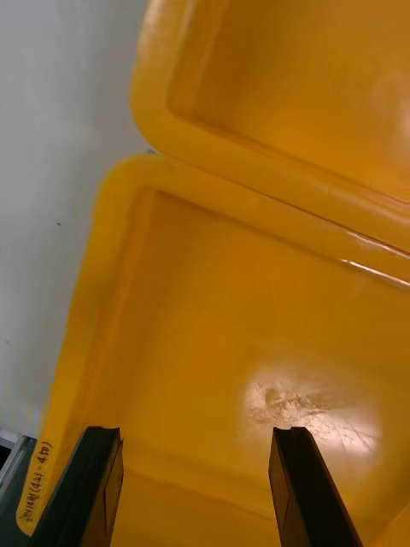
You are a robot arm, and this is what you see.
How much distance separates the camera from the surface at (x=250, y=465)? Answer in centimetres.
The surface at (x=250, y=465) sits about 29.9 cm away.
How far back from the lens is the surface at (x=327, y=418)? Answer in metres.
It's roughly 0.272 m from the lens.
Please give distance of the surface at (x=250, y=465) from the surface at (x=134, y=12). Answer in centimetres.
They're about 34.4 cm apart.
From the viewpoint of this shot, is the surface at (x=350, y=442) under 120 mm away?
No.
